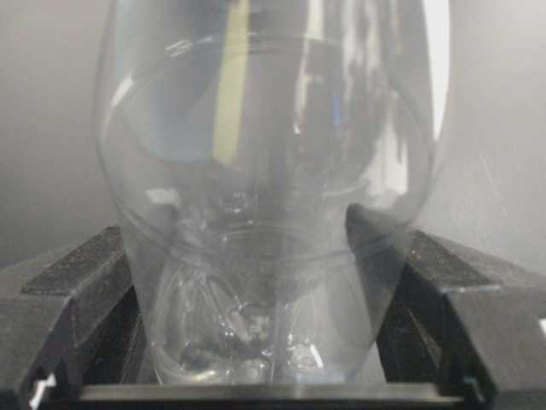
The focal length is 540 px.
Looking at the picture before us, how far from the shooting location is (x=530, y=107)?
0.583ft

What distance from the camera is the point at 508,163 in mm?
176

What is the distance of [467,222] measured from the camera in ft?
0.573

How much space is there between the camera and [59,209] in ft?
0.559

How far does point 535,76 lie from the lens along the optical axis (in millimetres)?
178

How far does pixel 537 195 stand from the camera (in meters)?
0.171

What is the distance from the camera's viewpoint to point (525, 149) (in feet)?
0.575

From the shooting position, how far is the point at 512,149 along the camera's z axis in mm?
177

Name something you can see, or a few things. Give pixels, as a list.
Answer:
- clear plastic bottle (265, 197)
